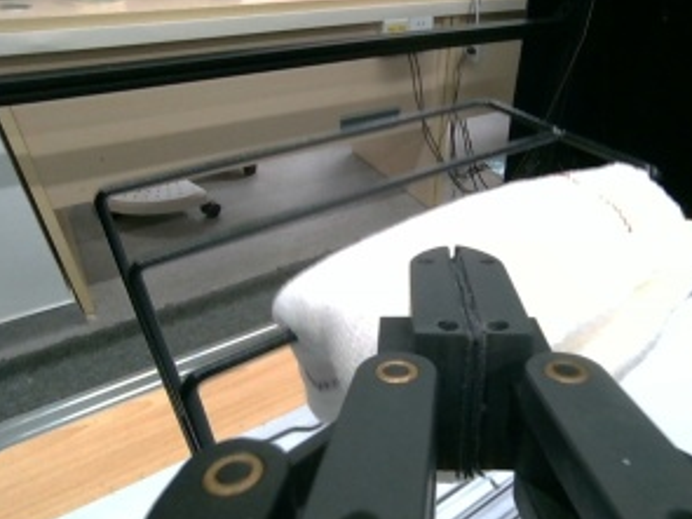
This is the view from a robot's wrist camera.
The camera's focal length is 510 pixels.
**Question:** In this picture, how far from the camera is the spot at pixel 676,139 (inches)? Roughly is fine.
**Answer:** 53 in

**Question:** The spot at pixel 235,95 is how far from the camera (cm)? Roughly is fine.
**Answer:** 132 cm

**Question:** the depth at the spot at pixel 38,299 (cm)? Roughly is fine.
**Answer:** 131 cm

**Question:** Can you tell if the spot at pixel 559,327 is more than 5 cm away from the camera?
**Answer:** yes

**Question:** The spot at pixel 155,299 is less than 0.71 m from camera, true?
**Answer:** no

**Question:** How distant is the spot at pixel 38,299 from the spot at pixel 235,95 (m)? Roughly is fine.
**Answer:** 0.70 m

